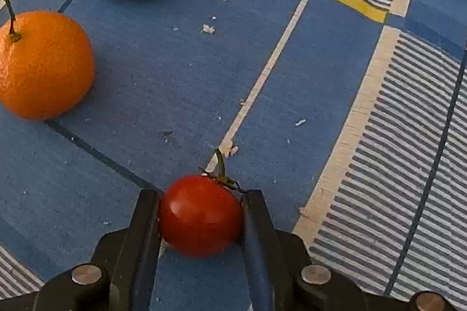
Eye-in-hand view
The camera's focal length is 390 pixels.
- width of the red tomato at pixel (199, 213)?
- approximately 0.025 m
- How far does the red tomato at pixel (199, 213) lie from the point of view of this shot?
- approximately 0.108 m
